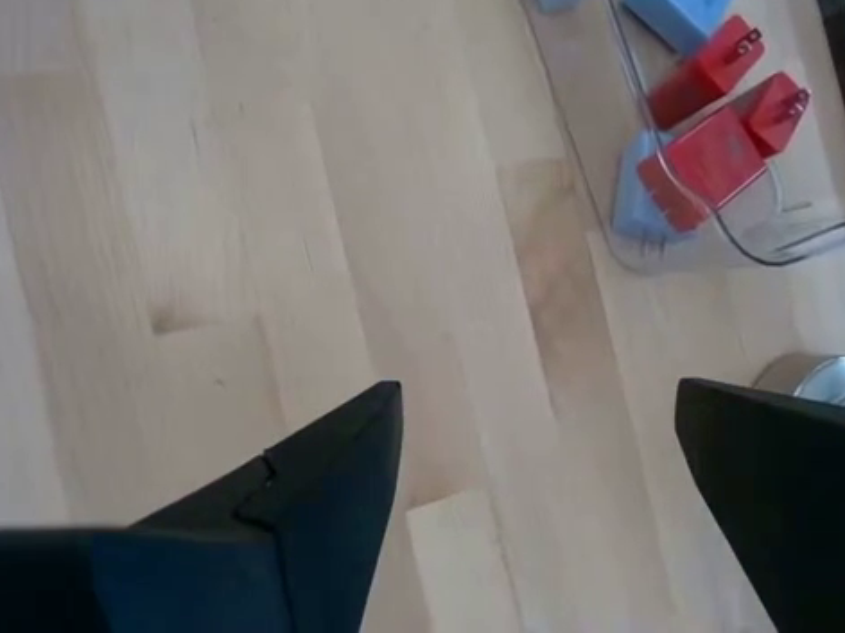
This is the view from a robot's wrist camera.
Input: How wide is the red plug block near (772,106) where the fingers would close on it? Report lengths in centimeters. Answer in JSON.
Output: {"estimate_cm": 3.3}
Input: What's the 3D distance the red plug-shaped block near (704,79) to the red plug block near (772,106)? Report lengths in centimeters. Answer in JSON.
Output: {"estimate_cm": 4.3}
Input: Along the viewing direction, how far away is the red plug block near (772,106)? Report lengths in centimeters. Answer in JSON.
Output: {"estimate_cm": 33.1}
